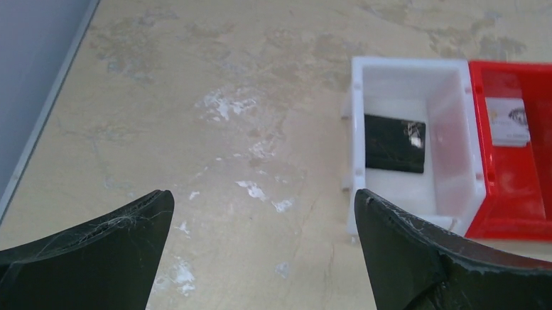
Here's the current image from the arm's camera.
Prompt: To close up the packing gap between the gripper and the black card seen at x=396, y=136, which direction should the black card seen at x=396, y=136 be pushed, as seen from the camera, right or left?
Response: Left.

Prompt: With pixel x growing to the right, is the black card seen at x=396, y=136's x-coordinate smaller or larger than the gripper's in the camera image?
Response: Larger.

